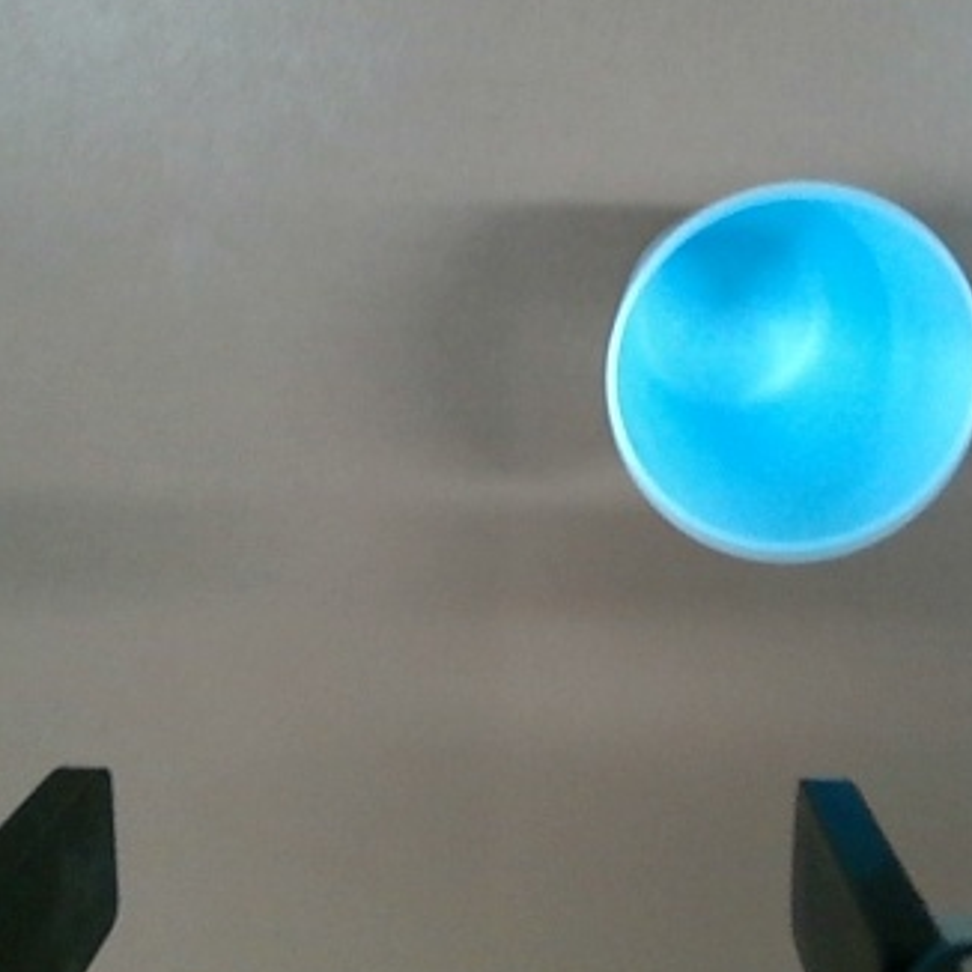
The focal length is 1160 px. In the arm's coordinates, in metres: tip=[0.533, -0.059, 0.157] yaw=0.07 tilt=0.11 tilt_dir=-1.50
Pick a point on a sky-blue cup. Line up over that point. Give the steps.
Sky-blue cup: pixel (800, 353)
Where the gripper would land: (491, 507)
Gap right in the image ≈ 0.086 m
Gap up in the image ≈ 0.043 m
Image right, in the arm's axes = (cos(yaw), sin(yaw)) = (cos(0.07), sin(0.07)) = (0.998, 0.070)
Image up, in the arm's axes = (-sin(yaw), cos(yaw)) = (-0.070, 0.998)
Move = gap right · image right + gap up · image up = 0.086 · (0.998, 0.070) + 0.043 · (-0.070, 0.998) = (0.083, 0.049) m
Target = tip + move = (0.533, -0.059) + (0.083, 0.049) = (0.616, -0.010) m
Length of the move = √(0.083² + 0.049²) = 0.096 m
Lined up already (within 0.02 m)? 0.096 ≥ 0.02, so no
